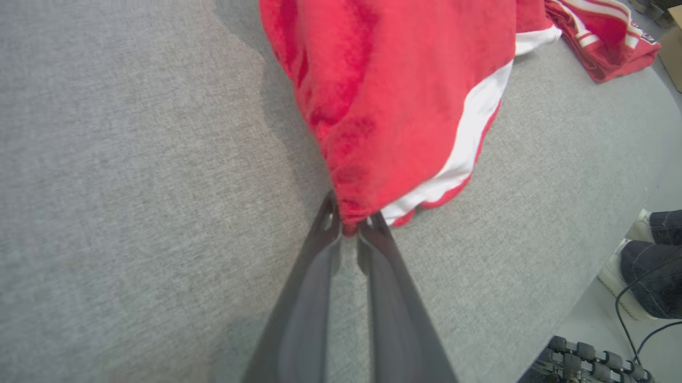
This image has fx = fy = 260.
Estimate the camera's range to pixel (506, 317). Use cm. Roughly is fine.
Answer:
15
How far is pixel (126, 47) from me, looking through this camera? Use cm. Roughly is fine.
Answer:
14
closer one? pixel (505, 117) / pixel (495, 264)
Answer:
pixel (495, 264)
Depth reading at pixel (605, 65)? Use cm. Roughly is fine.
Answer:
26
Which is at a greater distance from the camera, pixel (112, 41) or pixel (191, 325)?
Answer:
pixel (112, 41)
how far between pixel (112, 41) and pixel (506, 317)
Use cm. Roughly is fine.
Answer:
27
How far is it from pixel (495, 264) over to pixel (191, 325)? Use cm. Roughly is fine.
Answer:
16
How far apart are pixel (605, 65) and pixel (126, 47) in real space, point to point? Use cm. Roughly is fine.
Answer:
41
